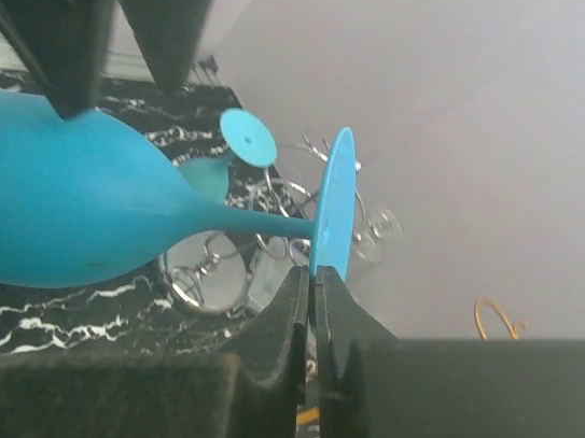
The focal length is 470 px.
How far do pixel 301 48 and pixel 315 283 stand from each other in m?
0.815

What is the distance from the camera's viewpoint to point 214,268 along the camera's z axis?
2.277 feet

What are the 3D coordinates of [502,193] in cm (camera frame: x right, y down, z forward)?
(32.0, -3.9, 69.2)

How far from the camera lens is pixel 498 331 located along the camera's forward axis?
728 mm

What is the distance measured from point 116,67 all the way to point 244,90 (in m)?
0.255

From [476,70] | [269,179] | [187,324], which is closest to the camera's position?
[187,324]

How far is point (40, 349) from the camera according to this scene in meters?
0.508

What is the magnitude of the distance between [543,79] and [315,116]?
39.2 cm

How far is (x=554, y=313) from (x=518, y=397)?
0.751 meters

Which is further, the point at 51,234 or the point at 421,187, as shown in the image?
the point at 421,187

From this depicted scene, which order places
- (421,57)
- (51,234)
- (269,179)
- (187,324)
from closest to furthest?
1. (51,234)
2. (187,324)
3. (421,57)
4. (269,179)

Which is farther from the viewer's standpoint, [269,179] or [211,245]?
[269,179]

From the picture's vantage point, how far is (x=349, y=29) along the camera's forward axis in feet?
2.634

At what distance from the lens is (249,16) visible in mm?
934

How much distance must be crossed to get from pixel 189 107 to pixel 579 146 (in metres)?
0.642

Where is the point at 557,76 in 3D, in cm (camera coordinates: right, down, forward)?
(36.8, -19.8, 62.3)

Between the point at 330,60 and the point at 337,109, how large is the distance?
0.286 ft

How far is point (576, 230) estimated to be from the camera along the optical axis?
2.092 feet

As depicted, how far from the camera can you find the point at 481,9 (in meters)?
0.668

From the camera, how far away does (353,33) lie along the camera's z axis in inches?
31.44

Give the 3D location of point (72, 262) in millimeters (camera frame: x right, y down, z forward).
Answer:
(-78, 15, 171)

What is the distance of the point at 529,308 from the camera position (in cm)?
69.4
